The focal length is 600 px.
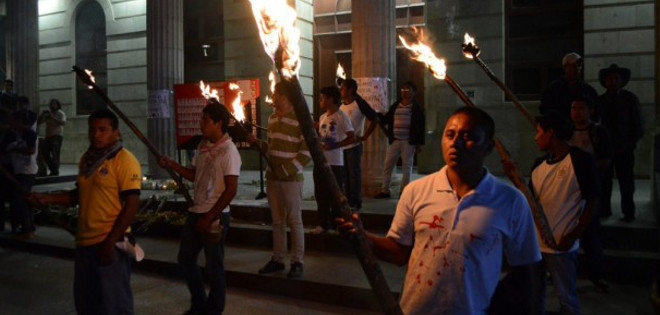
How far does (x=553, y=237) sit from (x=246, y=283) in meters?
3.69

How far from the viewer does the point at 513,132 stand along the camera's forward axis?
467 inches

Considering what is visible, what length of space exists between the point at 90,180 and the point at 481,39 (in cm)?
959

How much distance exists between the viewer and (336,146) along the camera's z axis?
740 cm

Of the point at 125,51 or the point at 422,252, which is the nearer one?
the point at 422,252

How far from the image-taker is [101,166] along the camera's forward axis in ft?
14.1

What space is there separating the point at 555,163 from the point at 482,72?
7949 millimetres

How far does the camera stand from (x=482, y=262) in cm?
253

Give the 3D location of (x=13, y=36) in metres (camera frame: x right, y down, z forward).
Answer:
(-8.92, -3.41, 16.80)

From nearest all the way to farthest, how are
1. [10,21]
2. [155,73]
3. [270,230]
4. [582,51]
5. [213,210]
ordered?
[213,210] → [270,230] → [582,51] → [155,73] → [10,21]

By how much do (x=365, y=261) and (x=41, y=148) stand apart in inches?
562

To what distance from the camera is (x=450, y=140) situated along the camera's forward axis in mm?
2648

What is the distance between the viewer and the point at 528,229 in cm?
261

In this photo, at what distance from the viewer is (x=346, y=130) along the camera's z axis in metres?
7.45

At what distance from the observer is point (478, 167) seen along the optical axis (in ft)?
8.66

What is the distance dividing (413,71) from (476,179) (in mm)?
11858

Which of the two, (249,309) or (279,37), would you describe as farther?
(249,309)

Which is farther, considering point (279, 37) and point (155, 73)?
point (155, 73)

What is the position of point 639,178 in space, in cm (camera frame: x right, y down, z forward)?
(581, 39, 1119)

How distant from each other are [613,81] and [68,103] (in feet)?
55.2

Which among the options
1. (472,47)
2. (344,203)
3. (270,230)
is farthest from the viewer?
(270,230)

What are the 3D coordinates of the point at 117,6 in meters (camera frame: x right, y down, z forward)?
(-6.31, -4.48, 17.70)

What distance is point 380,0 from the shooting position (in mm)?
10023
